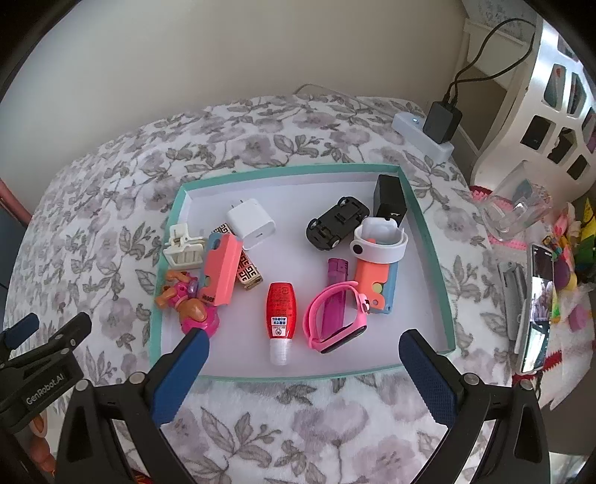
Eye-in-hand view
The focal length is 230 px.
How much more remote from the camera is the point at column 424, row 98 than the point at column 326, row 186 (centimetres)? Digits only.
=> 12.3
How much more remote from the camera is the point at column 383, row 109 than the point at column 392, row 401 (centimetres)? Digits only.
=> 20.0
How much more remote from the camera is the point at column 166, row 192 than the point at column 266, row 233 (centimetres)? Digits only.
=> 5.0
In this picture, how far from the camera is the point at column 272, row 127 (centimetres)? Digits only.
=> 35.1
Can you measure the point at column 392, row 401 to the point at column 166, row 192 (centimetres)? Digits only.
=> 40.1
